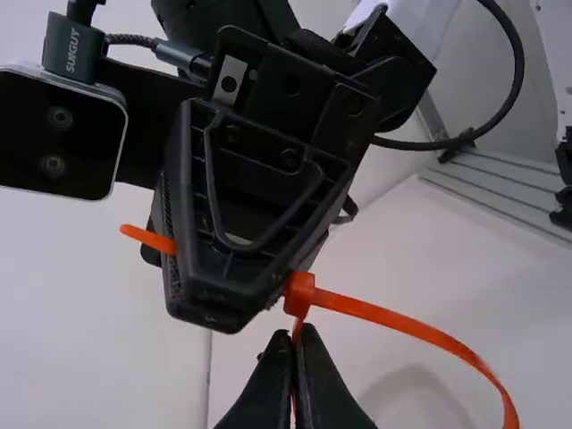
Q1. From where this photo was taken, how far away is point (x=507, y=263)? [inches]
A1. ~21.5 in.

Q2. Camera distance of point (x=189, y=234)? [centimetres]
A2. ~7.3 cm.

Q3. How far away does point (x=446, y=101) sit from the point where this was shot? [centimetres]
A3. ~87.7 cm.

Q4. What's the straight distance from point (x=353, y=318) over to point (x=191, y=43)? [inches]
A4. ~22.3 in.

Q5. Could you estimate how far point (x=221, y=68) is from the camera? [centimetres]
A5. ~13.4 cm.

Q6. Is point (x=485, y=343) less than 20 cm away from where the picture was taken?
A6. Nope.

